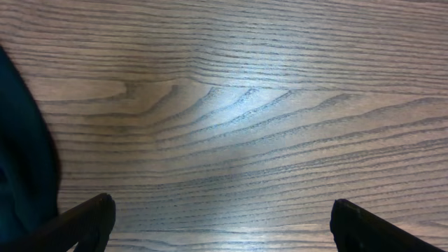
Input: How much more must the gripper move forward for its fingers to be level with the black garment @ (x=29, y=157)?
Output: Approximately 0.058 metres.
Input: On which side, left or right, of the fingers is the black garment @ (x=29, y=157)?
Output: Left.
